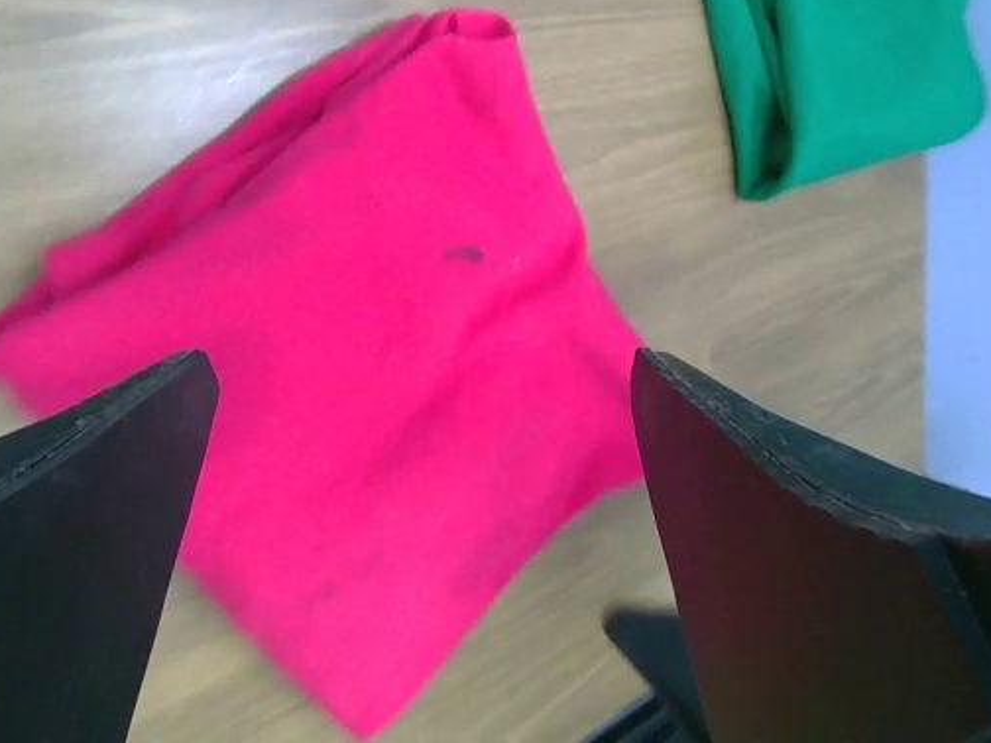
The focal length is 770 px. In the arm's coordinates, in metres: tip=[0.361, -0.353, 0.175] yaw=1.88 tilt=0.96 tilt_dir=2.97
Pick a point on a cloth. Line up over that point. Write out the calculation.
Cloth: pixel (370, 252)
Where the gripper would land: (224, 307)
Gap right in the picture ≈ 0.054 m
Gap up in the picture ≈ 0.016 m
Picture right, in the arm's axes = (cos(yaw), sin(yaw)) = (cos(1.88), sin(1.88)) = (-0.304, 0.953)
Picture up, in the arm's axes = (-sin(yaw), cos(yaw)) = (-0.953, -0.304)
Move = gap right × picture right + gap up × picture up = 0.054 × (-0.304, 0.953) + 0.016 × (-0.953, -0.304) = (-0.032, 0.047) m
Target = tip + move = (0.361, -0.353) + (-0.032, 0.047) = (0.329, -0.306) m
Length of the move = √((-0.032)² + 0.047²) = 0.057 m
Lined up before the move (within 0.02 m)? 0.057 ≥ 0.02, so no
